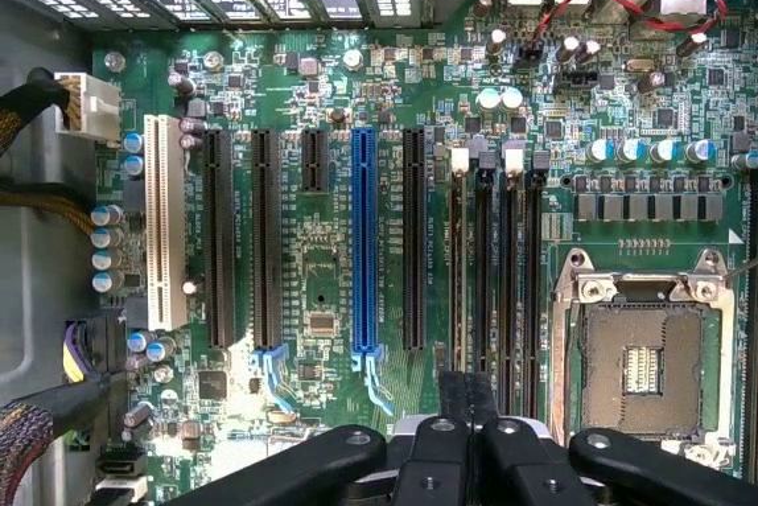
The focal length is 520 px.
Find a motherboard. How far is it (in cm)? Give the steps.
Pixel: (350, 217)
Edges: (100, 250), (749, 219)
Size in the image = √((749 - 100)² + (250 - 219)²) = 650 px
Real size ≈ 26.8 cm
Depth = focal length × real size / size in the image = 520 × 26.8 / 650 = 21.4 cm
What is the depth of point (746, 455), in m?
0.219
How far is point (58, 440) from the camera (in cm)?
21.0
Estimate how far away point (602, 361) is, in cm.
21.6
